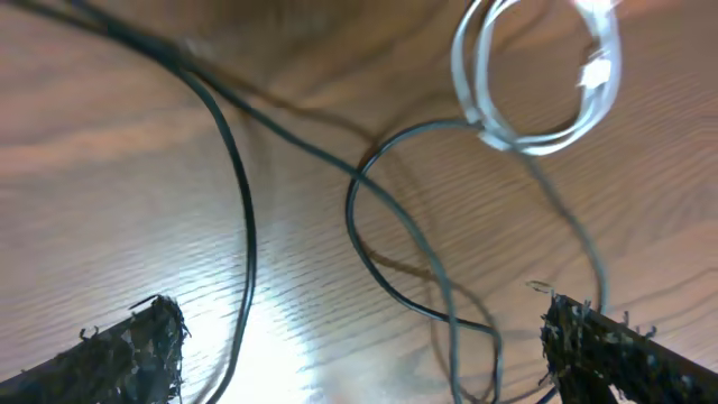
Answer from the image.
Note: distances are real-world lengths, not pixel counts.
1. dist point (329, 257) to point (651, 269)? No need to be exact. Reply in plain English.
Roughly 275 millimetres.
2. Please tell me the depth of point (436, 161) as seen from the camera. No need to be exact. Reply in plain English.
About 237 millimetres from the camera.
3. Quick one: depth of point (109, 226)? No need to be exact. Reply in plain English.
The camera is 195 millimetres from point (109, 226).
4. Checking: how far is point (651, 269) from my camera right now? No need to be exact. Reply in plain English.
302 millimetres from the camera.
